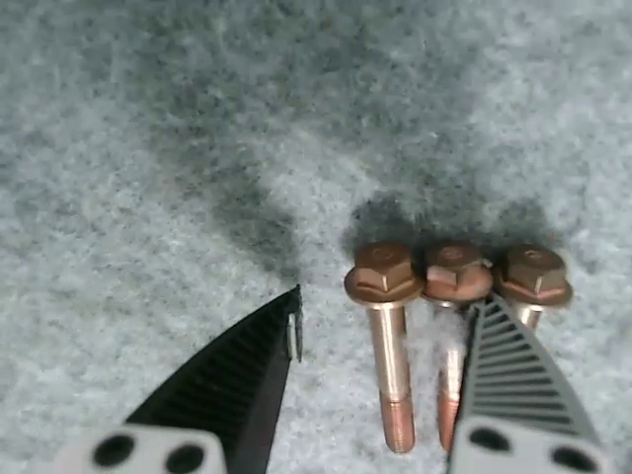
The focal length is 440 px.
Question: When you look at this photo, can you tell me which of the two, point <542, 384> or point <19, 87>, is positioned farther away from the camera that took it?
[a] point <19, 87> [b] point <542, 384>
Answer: [a]

